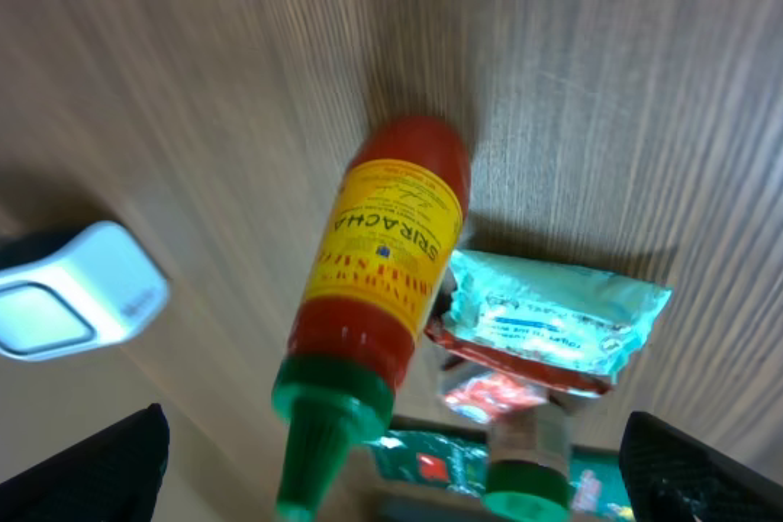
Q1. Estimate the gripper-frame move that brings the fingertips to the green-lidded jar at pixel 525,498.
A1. Right 95 millimeters; down 230 millimeters; forward 168 millimeters.

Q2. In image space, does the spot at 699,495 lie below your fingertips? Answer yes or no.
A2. Yes.

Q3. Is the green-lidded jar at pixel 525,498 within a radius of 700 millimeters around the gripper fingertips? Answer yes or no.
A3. Yes.

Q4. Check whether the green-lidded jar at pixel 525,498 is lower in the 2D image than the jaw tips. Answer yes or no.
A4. Yes.

